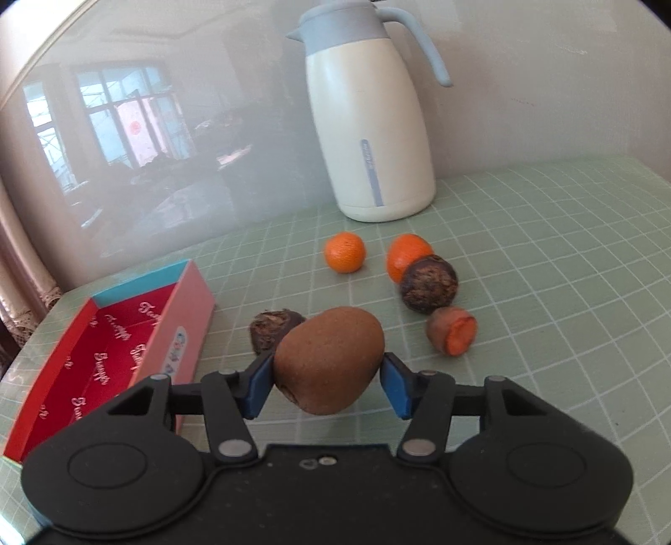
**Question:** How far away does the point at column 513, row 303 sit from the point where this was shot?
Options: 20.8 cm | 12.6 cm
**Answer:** 20.8 cm

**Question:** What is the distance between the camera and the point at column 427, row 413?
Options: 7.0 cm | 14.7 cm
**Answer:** 7.0 cm

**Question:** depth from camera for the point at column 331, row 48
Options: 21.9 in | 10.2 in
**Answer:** 10.2 in

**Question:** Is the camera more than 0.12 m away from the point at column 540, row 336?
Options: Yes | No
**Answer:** Yes

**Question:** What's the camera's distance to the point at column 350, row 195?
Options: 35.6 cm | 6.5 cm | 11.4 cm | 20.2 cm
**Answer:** 35.6 cm

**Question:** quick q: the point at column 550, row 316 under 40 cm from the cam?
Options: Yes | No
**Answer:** Yes

